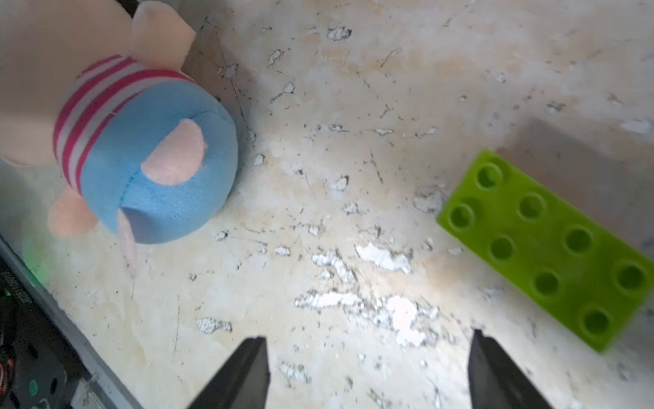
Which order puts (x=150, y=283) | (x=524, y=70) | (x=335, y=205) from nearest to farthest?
(x=524, y=70) < (x=335, y=205) < (x=150, y=283)

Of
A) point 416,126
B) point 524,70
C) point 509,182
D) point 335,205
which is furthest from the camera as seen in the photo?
point 335,205

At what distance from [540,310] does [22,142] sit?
0.26m

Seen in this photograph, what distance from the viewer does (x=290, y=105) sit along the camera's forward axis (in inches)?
7.87

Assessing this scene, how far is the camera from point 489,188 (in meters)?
0.12

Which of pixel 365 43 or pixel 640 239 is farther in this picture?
pixel 365 43

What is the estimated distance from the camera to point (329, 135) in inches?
7.44

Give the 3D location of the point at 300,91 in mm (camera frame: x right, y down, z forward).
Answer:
(-14, -61, 197)

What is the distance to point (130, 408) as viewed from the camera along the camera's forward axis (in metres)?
0.27

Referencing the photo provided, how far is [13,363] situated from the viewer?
30.6 centimetres

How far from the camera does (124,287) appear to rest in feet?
0.89

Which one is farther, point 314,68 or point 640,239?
point 314,68

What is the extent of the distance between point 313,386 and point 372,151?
0.389 feet

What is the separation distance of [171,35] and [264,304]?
0.464ft

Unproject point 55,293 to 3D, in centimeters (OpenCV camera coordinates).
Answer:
(-21.3, 6.2, 31.0)

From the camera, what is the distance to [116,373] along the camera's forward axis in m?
0.28

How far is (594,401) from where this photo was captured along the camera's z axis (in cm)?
14.0

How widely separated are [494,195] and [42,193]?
1.173 feet

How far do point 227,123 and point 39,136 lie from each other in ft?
0.31

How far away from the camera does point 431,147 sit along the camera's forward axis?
0.537ft

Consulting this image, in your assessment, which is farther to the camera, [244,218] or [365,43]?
[244,218]

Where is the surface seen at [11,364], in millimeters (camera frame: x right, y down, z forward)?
(-236, 108, 305)

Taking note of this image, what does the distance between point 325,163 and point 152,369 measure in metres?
0.18
